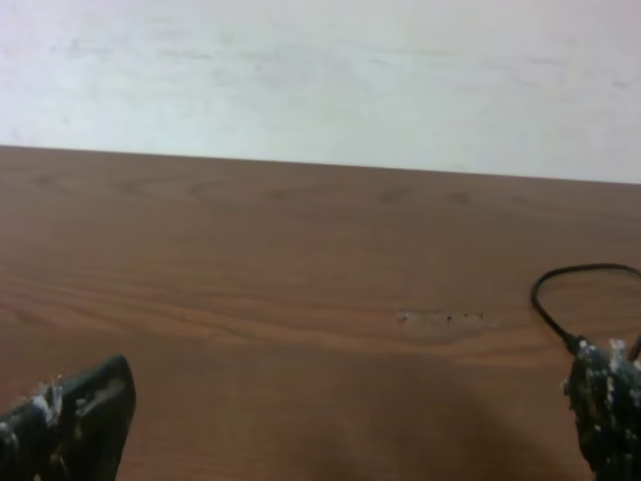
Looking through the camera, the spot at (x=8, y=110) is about 629 mm away.
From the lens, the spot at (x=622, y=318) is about 349 mm away.
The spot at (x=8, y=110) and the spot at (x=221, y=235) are 420 mm apart.
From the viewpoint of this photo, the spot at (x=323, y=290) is 382 mm away.
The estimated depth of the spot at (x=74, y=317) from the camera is 354 mm.
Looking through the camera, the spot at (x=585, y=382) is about 86 mm away.
